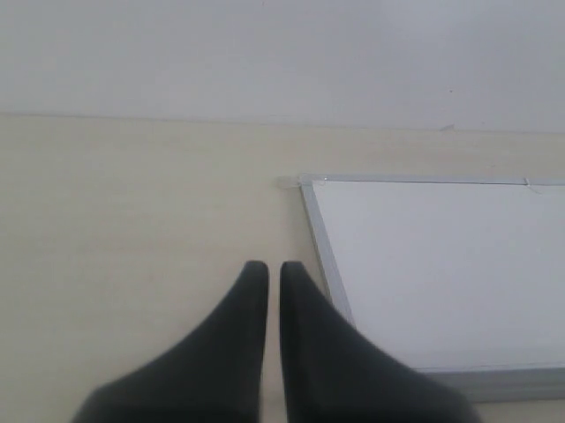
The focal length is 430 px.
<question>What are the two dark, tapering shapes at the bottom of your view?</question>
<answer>They are the two fingers of your gripper.</answer>
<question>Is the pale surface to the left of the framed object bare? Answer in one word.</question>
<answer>Yes</answer>
<question>Need depth of the whiteboard located at (441, 265) from the camera. Measure in inches.</question>
<answer>16.7 inches</answer>
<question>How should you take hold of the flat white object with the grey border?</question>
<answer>Gently, by its grey edge</answer>
